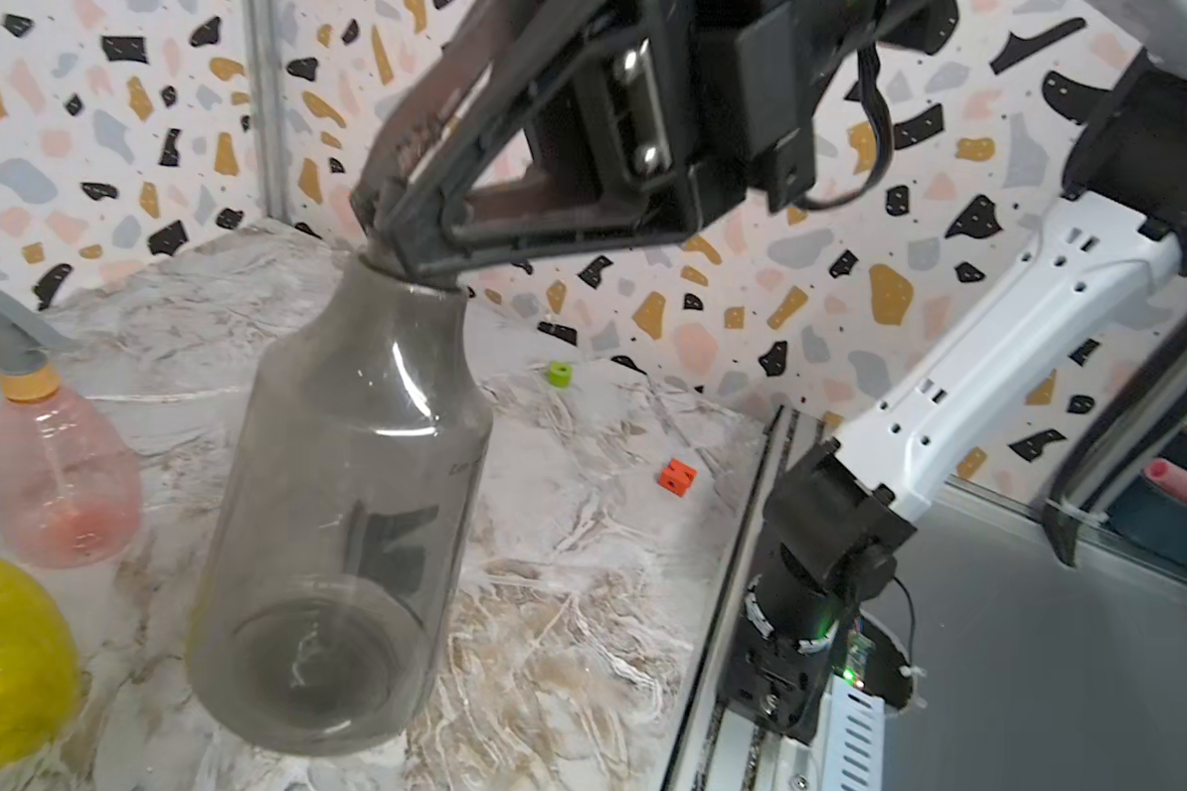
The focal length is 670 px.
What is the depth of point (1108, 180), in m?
0.375
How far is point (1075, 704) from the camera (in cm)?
54.6
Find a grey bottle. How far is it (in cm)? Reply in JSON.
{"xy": [313, 659], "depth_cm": 19.9}
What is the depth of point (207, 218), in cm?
86.0
